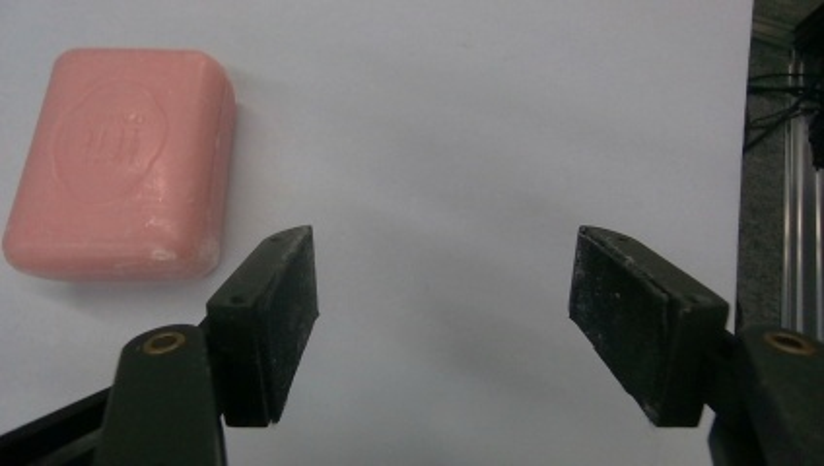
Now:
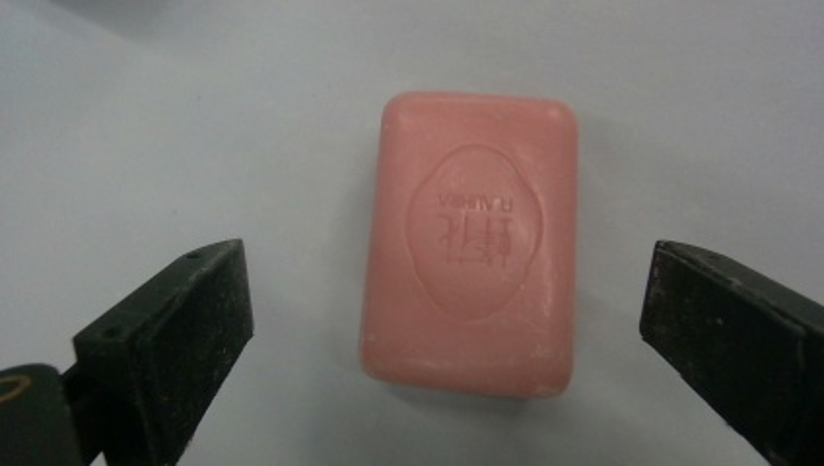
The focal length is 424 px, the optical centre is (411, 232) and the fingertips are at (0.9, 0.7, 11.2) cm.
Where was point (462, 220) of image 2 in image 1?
[101, 132]
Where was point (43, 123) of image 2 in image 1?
out of view
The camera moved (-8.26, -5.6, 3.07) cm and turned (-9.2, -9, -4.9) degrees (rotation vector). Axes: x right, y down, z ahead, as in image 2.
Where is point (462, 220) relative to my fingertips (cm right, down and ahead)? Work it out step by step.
In image 1: (101, 132)
Lens distortion: small
Corrected for the turn = (101, 132) rotated by (9.2, 9, 4.9) degrees = (192, 47)
Parallax in x = 192 - 462 = -270 px
Pixels from centre = 192 - 411 = -219 px
Depth = (focal length * move right - pixels from centre * move ahead) / parallax = (424 * (-8.26) - (-219) * 3.07) / (-270) = (-3502.24 - (-672.33)) / (-270) = -2829.91 / (-270) = 10.5 cm
Right of the camera = (x - centre x) * depth / focal length = (462 - 411) * 10.5 / 424 = 1.3 cm
Down from the camera = (y - centre y) * depth / focal length = (220 - 232) * 10.5 / 424 = -0.3 cm
From the fingertips = (right, down, depth) - fingertips = (1.3, -0.3, 10.5) - (0.9, 0.7, 11.2) = (0.4, -1.0, -0.7) cm
If I closed now, would that point be between the fingertips? maybe
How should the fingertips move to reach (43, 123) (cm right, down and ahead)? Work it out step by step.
In image 1: out of view, so can't triangulate
Estimated depth ~ 15.1 cm
Right of the camera = (x - centre x) * depth / focal length = (43 - 411) * 15.1 / 424 = -13.1 cm
Down from the camera = (y - centre y) * depth / focal length = (123 - 232) * 15.1 / 424 = -3.9 cm
From the fingertips = (right, down, depth) - fingertips = (-13.1, -3.9, 15.1) - (0.9, 0.7, 11.2) = (-14.0, -4.6, 3.9) cm
If I closed now, would that point be between the fingertips? no
